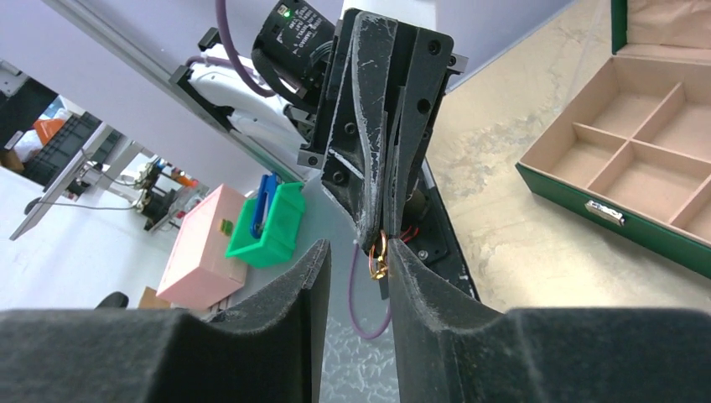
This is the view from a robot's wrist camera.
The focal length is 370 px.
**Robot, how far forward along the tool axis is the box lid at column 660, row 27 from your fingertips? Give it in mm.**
294 millimeters.

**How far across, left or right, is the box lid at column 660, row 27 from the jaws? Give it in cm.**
30.9 centimeters to the right.

